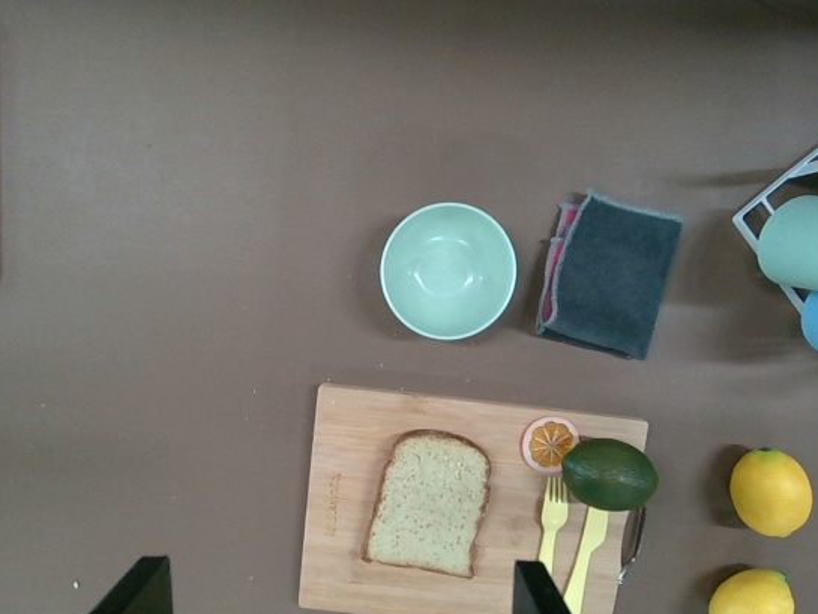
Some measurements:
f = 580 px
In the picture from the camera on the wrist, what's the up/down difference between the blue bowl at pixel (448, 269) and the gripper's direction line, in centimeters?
up by 10.2 centimeters
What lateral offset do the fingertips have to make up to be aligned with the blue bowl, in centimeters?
right by 7.3 centimeters
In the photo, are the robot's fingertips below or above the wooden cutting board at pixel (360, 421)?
below
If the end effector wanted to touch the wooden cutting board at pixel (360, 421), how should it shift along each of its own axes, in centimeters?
left by 1.0 centimeters, down by 4.5 centimeters and forward by 40.6 centimeters
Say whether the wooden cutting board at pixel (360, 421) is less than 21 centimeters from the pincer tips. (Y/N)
N
